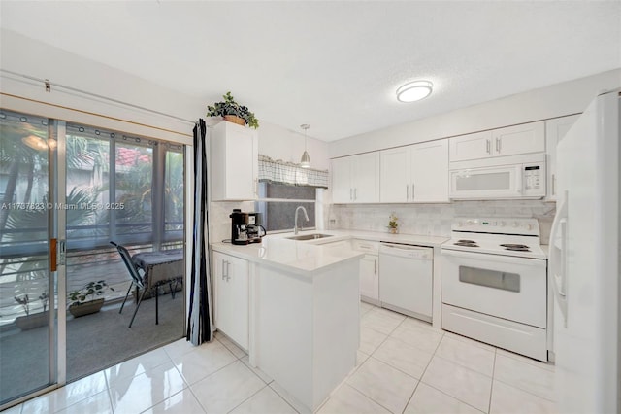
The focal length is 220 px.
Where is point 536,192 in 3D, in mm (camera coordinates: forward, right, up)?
(2170, 2233, 139)

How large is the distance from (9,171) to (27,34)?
36.7 inches

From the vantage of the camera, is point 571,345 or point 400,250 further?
point 400,250

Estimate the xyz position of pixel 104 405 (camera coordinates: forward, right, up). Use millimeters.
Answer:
(1474, -1386, -1334)

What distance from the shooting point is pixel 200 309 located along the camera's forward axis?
2146 mm

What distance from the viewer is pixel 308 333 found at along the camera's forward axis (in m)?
1.37

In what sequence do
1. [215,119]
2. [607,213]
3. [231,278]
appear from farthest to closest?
[215,119]
[231,278]
[607,213]

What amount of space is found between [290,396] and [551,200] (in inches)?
117

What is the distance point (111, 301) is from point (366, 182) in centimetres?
388

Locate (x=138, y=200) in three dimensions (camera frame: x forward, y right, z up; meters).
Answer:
(2.87, -2.25, 0.08)

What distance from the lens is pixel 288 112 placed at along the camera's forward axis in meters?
2.71

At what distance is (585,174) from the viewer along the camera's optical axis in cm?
84

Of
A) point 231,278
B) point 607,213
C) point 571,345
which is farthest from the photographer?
point 231,278

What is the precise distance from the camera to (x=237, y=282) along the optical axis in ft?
6.49

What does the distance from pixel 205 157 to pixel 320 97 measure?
1.37 metres

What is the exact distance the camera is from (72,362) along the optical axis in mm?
1857

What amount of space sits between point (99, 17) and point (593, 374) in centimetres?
295

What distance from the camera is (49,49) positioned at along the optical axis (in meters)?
1.55

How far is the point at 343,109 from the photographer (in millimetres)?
2639

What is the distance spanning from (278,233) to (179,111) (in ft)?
6.40

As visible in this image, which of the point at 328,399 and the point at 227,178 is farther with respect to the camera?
the point at 227,178

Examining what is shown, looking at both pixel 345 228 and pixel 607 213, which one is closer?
pixel 607 213

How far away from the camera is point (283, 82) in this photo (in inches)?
80.7
